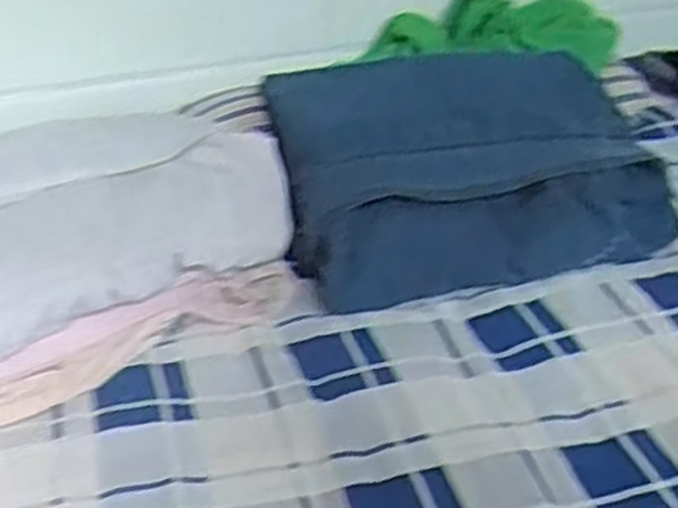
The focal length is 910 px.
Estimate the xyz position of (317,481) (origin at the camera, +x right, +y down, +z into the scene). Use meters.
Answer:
(-0.014, 0.145, 0.583)

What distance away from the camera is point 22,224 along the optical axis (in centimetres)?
65.7

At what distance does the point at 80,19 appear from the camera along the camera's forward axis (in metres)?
1.318

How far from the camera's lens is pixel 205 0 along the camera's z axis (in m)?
1.302

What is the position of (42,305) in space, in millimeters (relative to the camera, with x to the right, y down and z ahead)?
(-206, 36, 629)

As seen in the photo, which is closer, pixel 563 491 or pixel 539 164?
pixel 563 491

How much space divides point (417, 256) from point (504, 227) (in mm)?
81

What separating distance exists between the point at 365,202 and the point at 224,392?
193 millimetres

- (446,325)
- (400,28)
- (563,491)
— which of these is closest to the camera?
(563,491)

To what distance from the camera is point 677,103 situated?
1.122 meters

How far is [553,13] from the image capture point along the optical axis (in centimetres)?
107.7

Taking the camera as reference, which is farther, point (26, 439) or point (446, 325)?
point (446, 325)

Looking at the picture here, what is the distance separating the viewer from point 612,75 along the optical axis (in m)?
1.115

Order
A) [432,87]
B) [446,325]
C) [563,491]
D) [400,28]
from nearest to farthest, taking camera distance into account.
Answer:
[563,491]
[446,325]
[432,87]
[400,28]

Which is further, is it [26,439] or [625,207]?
[625,207]

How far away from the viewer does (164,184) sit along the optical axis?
28.28 inches

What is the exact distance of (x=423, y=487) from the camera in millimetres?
582

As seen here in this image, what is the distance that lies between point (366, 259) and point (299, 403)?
14.9 centimetres

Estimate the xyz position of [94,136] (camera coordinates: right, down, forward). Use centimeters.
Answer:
(-19.0, -9.1, 70.5)

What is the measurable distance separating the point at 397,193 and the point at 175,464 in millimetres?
289

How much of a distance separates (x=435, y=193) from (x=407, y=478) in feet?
0.845

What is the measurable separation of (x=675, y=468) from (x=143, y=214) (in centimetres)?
41.7

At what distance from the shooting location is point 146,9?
1.320 m
